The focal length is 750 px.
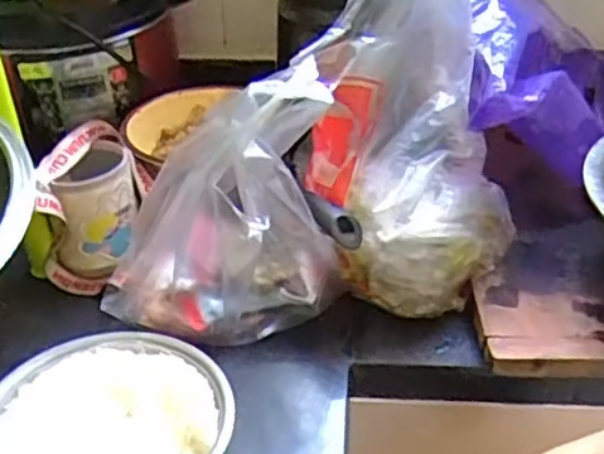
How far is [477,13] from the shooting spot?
0.753 m

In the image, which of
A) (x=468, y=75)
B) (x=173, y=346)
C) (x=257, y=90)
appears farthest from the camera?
(x=468, y=75)

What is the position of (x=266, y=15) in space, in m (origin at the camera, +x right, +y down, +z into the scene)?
(-0.053, -0.318, 1.162)

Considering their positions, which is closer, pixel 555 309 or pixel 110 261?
pixel 555 309

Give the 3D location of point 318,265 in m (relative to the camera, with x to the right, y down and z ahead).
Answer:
(0.015, 0.036, 0.687)

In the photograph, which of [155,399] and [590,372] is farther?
[590,372]

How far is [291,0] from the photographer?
3.077 ft

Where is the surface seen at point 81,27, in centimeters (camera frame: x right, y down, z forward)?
(-24.3, -21.9, 85.3)

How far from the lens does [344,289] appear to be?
28.70 inches

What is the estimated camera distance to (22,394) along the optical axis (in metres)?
0.584

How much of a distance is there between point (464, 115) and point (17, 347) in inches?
20.44

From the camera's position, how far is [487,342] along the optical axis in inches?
26.72

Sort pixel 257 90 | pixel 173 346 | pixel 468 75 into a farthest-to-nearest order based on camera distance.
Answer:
pixel 468 75 > pixel 173 346 > pixel 257 90

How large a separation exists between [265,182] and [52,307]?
0.331 m

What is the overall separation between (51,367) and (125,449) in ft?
0.304

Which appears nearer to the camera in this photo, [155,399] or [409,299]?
[155,399]

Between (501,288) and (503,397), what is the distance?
0.354 ft

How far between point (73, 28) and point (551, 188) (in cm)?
55.0

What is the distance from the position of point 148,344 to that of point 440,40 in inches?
16.10

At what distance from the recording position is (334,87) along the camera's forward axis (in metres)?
0.697

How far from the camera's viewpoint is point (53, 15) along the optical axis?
0.824m

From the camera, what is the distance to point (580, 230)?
2.598ft

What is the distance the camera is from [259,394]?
0.812m
